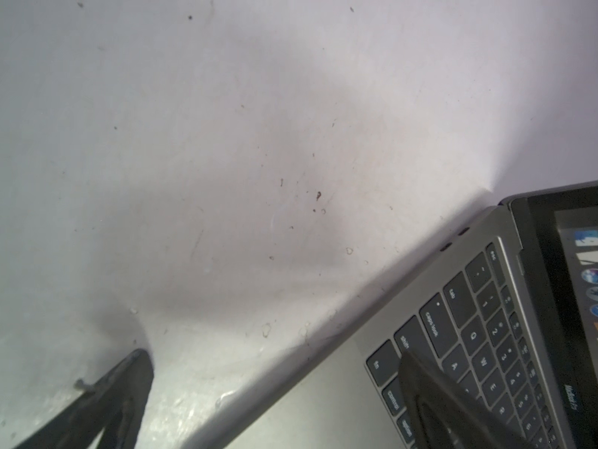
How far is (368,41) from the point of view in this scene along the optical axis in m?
0.122

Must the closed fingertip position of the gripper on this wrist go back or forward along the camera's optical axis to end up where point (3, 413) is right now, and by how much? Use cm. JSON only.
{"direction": "back", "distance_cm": 1.8}

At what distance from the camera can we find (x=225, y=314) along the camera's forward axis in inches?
4.13

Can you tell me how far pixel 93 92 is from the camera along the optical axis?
0.081 metres

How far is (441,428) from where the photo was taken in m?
0.087

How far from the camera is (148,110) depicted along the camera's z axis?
0.088m

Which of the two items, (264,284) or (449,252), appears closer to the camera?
(264,284)

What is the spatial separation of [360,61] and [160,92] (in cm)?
9.0

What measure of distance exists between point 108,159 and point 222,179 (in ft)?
0.133

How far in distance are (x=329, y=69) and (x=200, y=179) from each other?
0.245 ft

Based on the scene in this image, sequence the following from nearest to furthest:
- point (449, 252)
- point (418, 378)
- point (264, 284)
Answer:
point (418, 378)
point (264, 284)
point (449, 252)

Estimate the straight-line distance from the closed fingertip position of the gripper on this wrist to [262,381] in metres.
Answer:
0.027

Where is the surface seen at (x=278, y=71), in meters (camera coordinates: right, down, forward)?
(-0.009, -0.061, 0.106)

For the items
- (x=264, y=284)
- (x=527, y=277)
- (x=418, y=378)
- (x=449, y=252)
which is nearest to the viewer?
(x=418, y=378)

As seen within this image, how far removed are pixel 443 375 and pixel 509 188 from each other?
0.452ft

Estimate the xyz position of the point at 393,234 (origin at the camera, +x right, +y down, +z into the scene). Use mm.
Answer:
(48, 5, 136)

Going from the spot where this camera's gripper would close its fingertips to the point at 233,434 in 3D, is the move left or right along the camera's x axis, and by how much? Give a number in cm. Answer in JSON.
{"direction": "left", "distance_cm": 2.1}

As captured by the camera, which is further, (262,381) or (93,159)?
(262,381)

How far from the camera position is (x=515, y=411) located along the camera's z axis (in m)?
0.173

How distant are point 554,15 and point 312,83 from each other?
0.606 ft

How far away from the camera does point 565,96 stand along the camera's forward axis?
0.185 metres

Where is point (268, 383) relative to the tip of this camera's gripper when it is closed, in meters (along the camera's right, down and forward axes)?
(-0.007, 0.019, 0.020)

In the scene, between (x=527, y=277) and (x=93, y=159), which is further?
(x=527, y=277)

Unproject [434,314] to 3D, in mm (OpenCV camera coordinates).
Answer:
(70, 44, 138)

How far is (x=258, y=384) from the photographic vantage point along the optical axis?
0.113m

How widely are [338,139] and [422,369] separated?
0.299 feet

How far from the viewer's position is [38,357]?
80 mm
